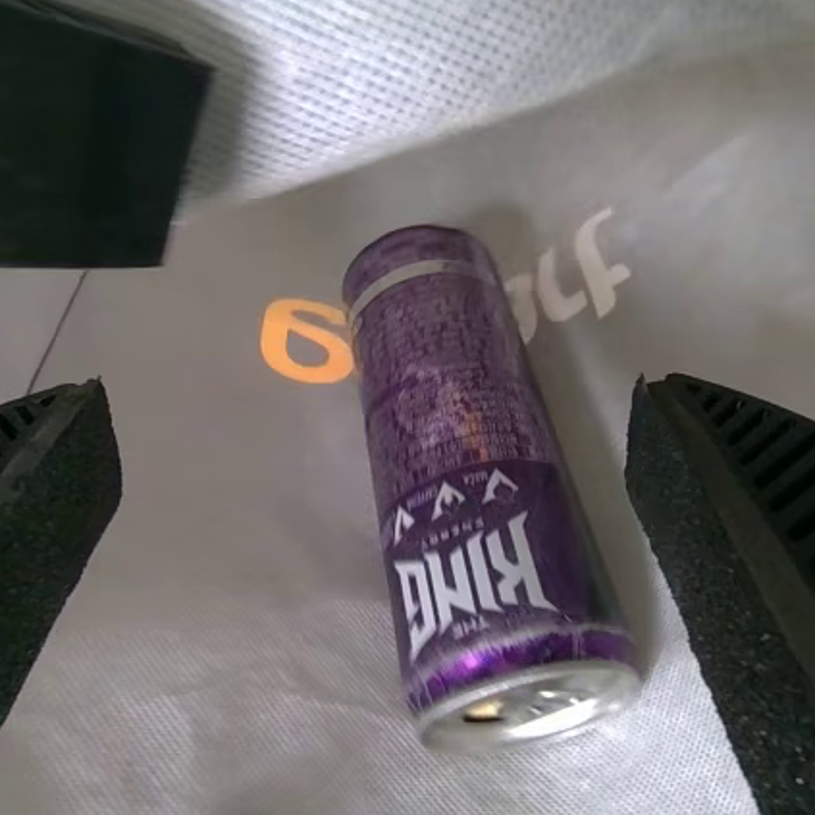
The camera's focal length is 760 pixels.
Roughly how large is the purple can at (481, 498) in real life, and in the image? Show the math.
Actual size ≈ 15.1 cm
Opposite edges: (423, 226), (533, 738)
Size in the image = √((533 - 423)² + (738 - 226)²) = 524 px
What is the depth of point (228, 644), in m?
0.19
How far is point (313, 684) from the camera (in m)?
0.19
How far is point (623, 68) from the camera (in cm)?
7.8
